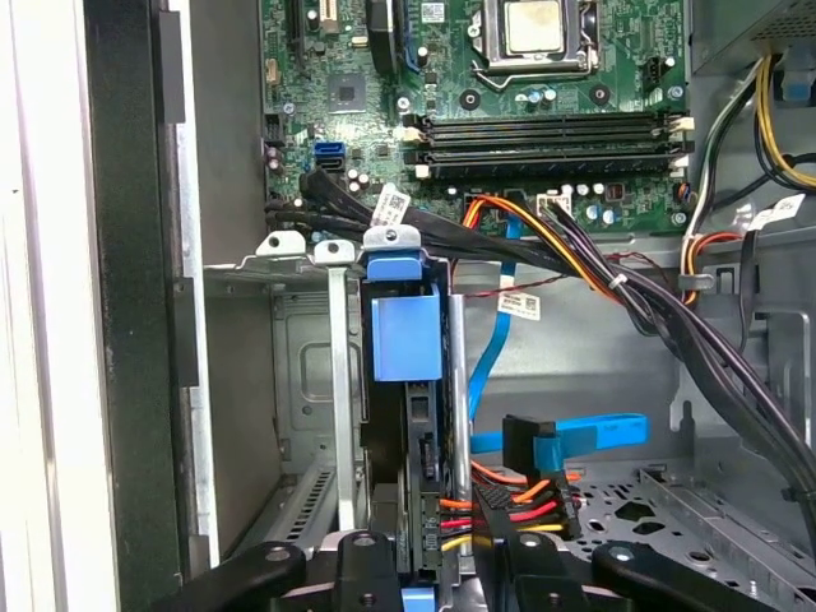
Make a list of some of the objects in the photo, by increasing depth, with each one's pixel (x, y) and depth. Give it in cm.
- black RAM slot: [444, 166]; 27.0 cm
- black RAM slot: [645, 133]; 28.5 cm
- black RAM slot: [513, 139]; 28.6 cm
- silver CPU socket: [514, 40]; 28.7 cm
- green motherboard: [323, 83]; 29.5 cm

